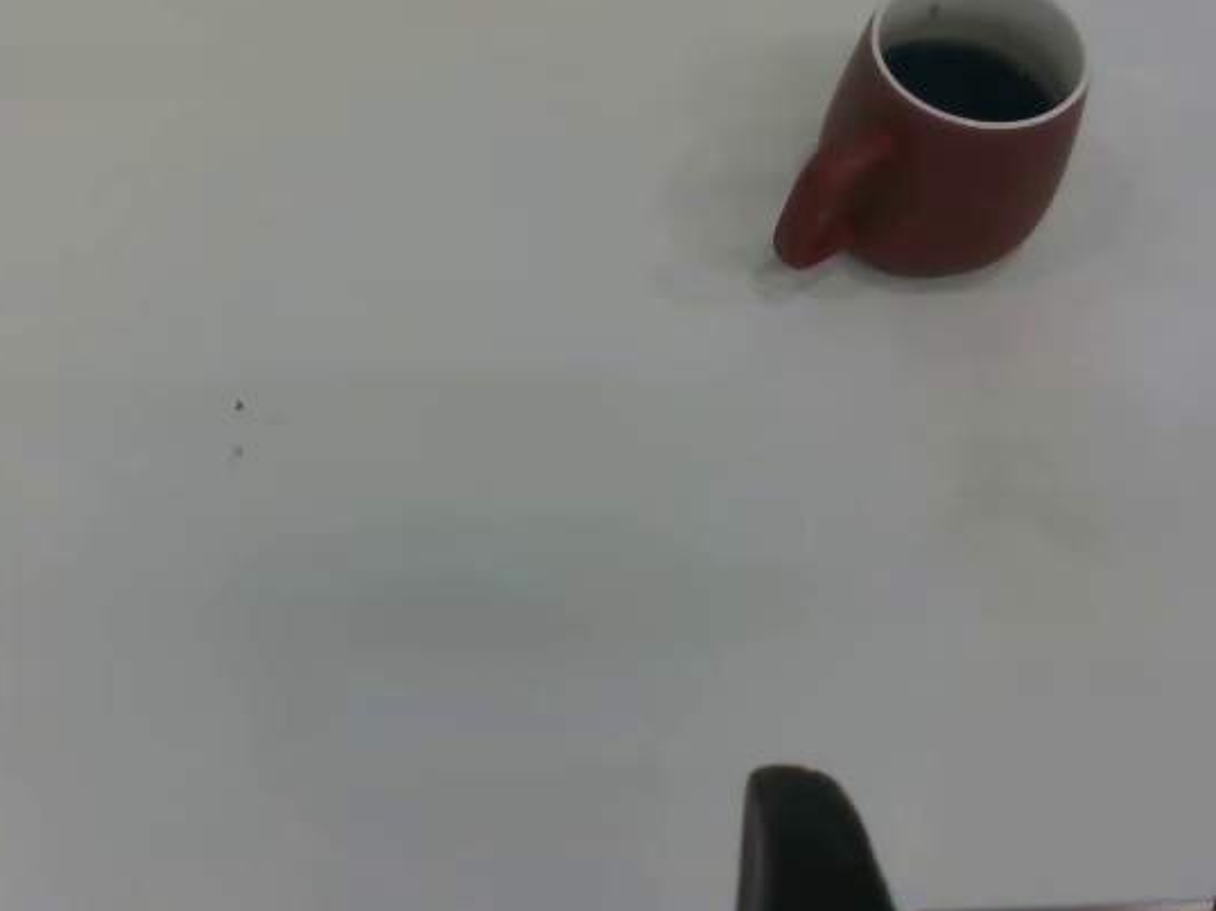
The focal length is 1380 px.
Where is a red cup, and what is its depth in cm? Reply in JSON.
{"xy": [957, 139], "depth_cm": 48.2}
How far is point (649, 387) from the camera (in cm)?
54.3
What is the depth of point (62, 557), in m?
0.52
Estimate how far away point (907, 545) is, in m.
0.51
